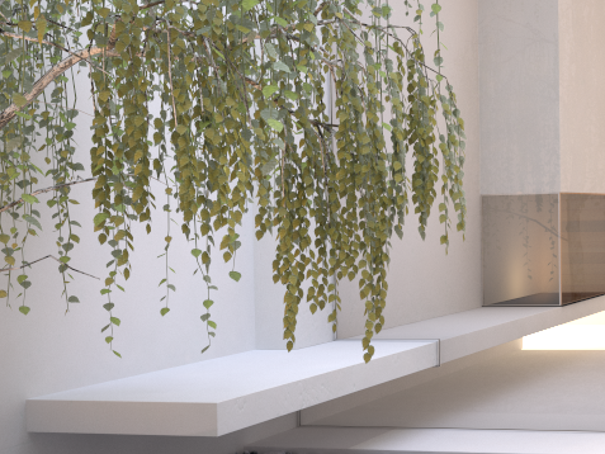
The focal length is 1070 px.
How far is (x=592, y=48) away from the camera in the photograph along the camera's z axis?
4.29 m

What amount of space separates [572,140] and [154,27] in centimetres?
246

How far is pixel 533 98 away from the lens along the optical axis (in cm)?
444

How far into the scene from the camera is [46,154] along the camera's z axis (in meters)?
3.93

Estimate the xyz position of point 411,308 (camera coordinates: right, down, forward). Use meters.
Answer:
(0.46, 0.35, 4.76)

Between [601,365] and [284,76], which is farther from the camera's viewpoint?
[601,365]

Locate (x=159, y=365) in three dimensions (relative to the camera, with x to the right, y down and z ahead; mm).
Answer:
(-480, 513, 4338)

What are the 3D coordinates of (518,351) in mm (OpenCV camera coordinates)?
(875, 527, 4490)

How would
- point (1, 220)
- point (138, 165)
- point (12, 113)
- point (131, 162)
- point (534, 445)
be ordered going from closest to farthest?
point (138, 165), point (12, 113), point (131, 162), point (1, 220), point (534, 445)

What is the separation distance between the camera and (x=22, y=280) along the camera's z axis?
3.68 meters

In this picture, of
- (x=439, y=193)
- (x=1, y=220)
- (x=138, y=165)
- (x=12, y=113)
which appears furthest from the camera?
(x=439, y=193)

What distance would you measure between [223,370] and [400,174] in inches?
75.0

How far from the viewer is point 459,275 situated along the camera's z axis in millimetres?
4631

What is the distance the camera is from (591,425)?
4.32m

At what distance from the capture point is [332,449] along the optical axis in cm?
452

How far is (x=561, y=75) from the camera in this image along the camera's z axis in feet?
14.3

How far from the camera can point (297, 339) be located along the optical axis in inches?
186

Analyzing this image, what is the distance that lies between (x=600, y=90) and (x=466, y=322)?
1.14 meters

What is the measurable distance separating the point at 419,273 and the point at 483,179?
19.7 inches

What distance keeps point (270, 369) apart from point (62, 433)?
670 mm

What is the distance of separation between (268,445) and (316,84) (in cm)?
231

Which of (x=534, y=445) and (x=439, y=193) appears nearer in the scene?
(x=534, y=445)

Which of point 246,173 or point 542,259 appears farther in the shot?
point 542,259
